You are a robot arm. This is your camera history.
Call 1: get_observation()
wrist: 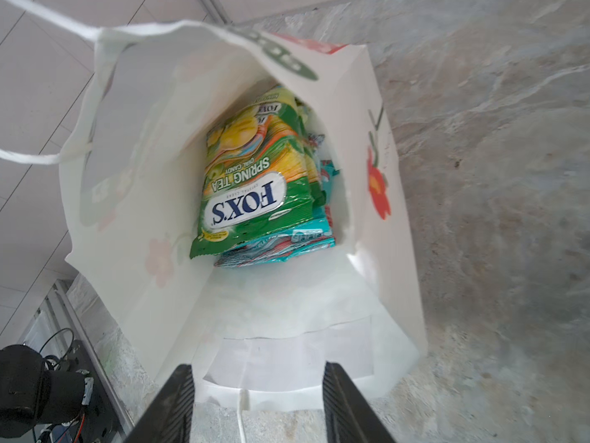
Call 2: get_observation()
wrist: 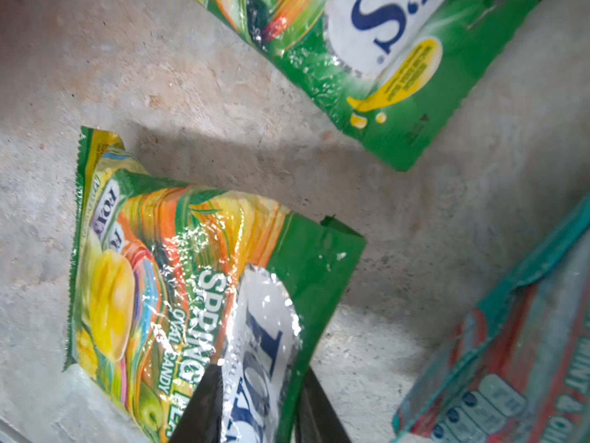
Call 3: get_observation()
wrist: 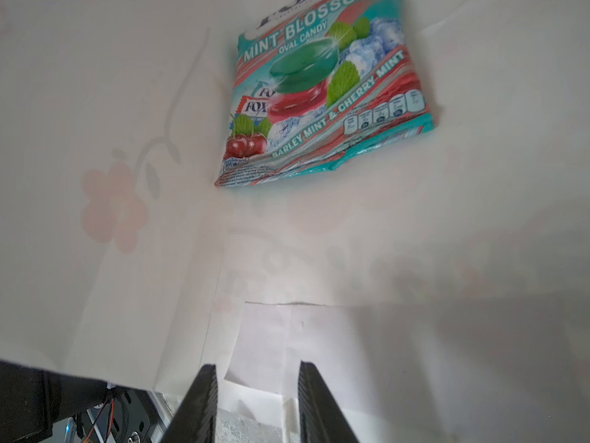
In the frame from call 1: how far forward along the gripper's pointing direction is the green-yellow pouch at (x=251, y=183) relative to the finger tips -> 19.4 centimeters
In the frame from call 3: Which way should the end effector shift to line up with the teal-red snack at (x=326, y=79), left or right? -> Right
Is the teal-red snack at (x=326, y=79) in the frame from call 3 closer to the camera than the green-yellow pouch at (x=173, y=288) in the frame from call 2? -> No
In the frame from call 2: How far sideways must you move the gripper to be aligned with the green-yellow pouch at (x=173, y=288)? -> 3.2 centimeters left
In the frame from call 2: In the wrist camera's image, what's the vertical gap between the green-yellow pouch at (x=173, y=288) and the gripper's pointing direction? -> 1.4 centimeters up
